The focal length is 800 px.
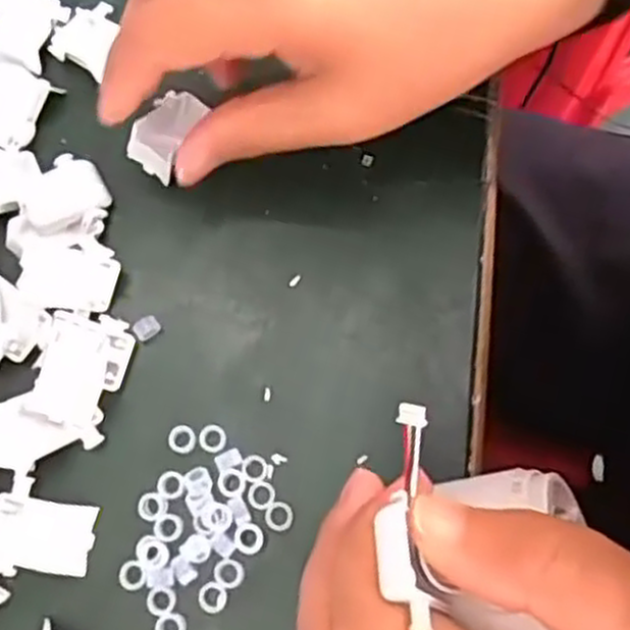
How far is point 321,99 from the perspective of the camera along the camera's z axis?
9.29 inches

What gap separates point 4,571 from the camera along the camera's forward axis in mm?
257

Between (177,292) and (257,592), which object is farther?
(177,292)

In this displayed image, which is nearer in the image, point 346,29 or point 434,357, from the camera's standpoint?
point 346,29

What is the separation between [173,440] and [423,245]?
11.1 cm

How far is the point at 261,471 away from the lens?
0.883 feet

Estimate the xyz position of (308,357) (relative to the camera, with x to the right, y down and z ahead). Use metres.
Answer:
(-0.003, 0.014, 0.282)

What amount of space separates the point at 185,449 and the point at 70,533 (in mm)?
46

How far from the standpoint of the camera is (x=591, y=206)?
0.44m

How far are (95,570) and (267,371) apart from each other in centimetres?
8.5

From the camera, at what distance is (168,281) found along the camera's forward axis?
288mm

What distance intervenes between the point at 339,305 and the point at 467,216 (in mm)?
57

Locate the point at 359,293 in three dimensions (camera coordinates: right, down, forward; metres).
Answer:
(0.015, -0.008, 0.286)

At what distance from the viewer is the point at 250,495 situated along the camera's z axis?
26.6 cm

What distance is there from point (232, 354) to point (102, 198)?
0.249 feet

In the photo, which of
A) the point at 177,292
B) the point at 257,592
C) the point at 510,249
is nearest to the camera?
the point at 257,592

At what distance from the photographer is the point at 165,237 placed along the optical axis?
0.955ft

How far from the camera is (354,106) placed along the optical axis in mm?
237

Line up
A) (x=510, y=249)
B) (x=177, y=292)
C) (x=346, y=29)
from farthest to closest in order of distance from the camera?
(x=510, y=249), (x=177, y=292), (x=346, y=29)

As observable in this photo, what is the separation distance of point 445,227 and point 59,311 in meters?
0.14

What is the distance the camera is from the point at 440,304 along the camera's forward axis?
0.28 m

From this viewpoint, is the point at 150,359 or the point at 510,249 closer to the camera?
the point at 150,359

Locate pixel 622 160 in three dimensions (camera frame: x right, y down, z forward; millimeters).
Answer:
(170, -87, 453)
